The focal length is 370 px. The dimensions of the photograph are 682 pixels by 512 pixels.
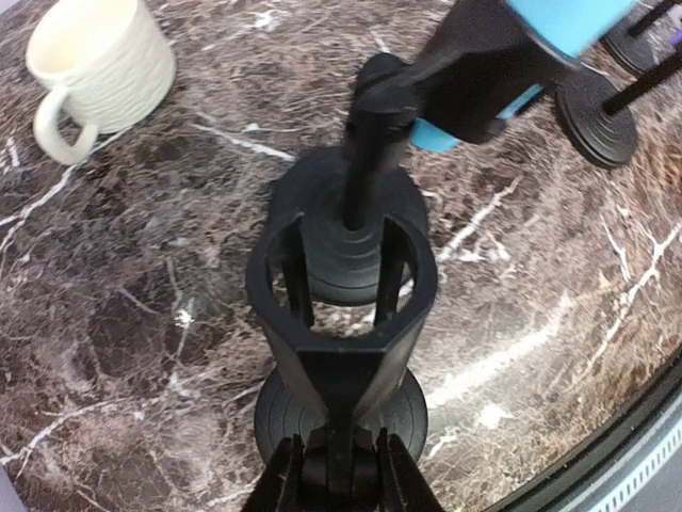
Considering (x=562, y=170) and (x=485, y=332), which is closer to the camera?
(x=485, y=332)

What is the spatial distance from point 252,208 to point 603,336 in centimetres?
31.8

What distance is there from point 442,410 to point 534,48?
0.239 m

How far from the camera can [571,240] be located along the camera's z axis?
26.9 centimetres

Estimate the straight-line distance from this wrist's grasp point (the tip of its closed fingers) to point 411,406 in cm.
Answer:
13.5

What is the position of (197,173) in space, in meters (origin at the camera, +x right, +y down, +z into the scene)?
(-0.099, -0.061, 0.252)

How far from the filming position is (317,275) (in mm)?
232

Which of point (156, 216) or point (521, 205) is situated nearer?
point (156, 216)

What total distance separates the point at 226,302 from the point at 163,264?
0.054 meters

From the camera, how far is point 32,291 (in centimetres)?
23.0

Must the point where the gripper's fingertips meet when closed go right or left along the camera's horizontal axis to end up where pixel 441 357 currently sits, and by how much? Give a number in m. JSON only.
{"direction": "right", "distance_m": 0.076}

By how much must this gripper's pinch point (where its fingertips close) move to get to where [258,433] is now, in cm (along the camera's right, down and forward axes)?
(-5.0, 6.0, 12.2)

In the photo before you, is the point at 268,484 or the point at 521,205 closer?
the point at 268,484

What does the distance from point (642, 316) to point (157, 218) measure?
1.452ft

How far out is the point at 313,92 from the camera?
26.6 centimetres

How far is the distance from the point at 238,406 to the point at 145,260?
4.84 inches

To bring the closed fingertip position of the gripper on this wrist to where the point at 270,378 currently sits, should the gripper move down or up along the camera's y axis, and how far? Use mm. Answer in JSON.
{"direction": "down", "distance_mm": 25}

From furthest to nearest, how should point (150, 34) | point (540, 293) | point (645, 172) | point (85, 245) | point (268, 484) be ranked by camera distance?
1. point (645, 172)
2. point (540, 293)
3. point (85, 245)
4. point (150, 34)
5. point (268, 484)

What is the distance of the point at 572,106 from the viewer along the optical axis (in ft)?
0.884

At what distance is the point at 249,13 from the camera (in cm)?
27.3

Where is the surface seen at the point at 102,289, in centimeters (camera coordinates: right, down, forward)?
(-17.1, 2.4, 23.6)

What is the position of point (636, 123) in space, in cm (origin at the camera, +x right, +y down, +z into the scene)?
(35.0, -15.3, 29.7)

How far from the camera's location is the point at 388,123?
97 millimetres

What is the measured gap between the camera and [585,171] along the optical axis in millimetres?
279

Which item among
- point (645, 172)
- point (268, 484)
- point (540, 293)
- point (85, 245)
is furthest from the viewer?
point (645, 172)

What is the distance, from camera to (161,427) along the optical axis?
8.93 inches

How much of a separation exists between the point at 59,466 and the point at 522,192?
1.488ft
